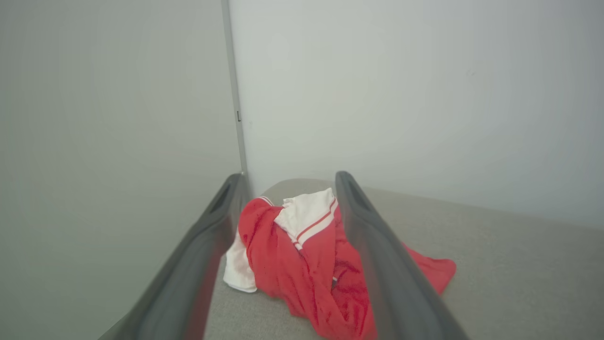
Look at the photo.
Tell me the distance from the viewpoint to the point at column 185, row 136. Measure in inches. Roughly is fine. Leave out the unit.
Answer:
25
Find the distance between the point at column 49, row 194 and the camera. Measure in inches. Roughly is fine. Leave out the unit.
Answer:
16
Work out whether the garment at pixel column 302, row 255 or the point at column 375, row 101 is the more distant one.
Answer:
point at column 375, row 101
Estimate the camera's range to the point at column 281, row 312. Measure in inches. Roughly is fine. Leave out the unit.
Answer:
10
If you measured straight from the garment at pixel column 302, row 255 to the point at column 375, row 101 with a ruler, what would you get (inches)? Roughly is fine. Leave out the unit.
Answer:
19
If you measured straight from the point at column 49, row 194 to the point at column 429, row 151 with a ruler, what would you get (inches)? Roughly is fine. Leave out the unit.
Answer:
33
